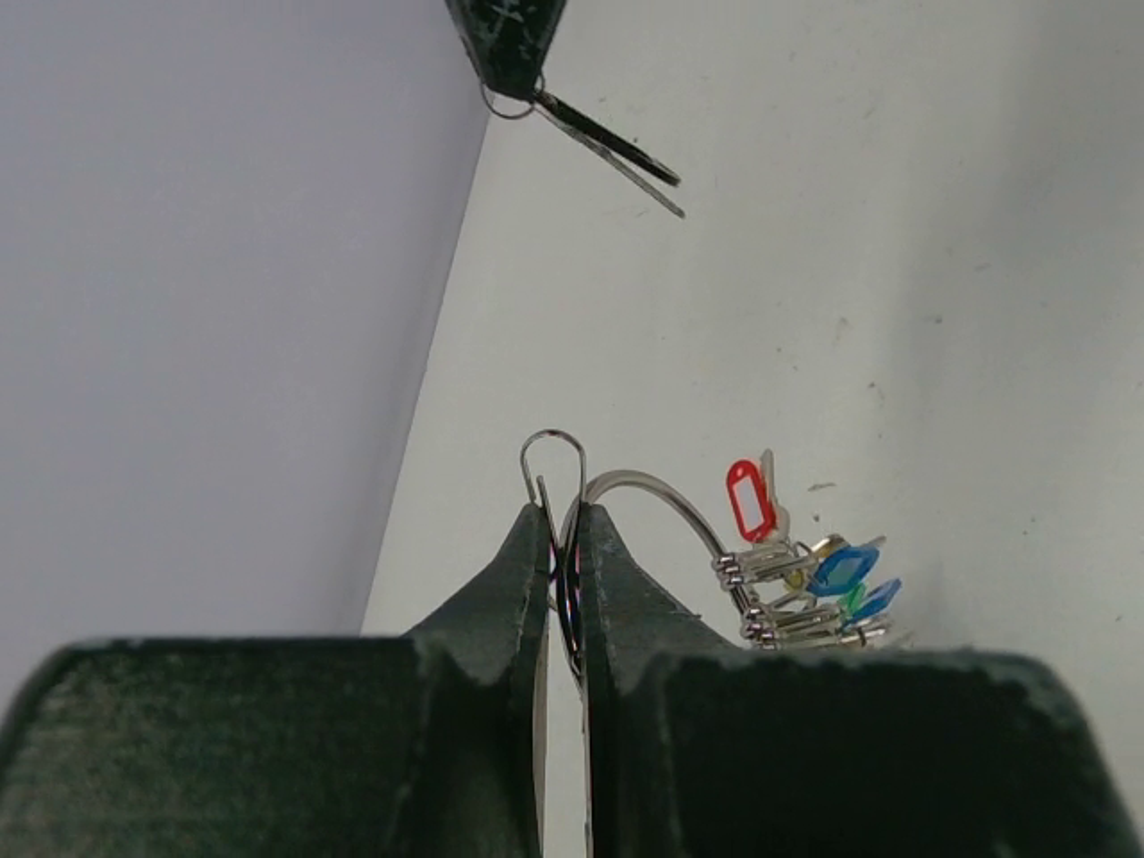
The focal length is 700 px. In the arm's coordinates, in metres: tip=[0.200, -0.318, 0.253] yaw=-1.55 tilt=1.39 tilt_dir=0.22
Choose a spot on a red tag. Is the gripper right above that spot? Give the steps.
Red tag: at (757, 517)
Spot straight below the gripper: (971, 637)
Gap right in the picture ≈ -0.094 m
Gap up in the picture ≈ 0.073 m
Picture right, in the arm's axes = (cos(yaw), sin(yaw)) = (cos(-1.55), sin(-1.55)) = (0.021, -1.000)
Picture up, in the arm's axes = (-sin(yaw), cos(yaw)) = (1.000, 0.021)
Move = gap right × picture right + gap up × picture up = -0.094 × (0.021, -1.000) + 0.073 × (1.000, 0.021) = (0.071, 0.096) m
Goal = tip + move = (0.200, -0.318) + (0.071, 0.096) = (0.271, -0.222) m
Distance to move = √(0.071² + 0.096²) = 0.119 m
Lined up (within 0.02 m)? 0.119 ≥ 0.02, so no
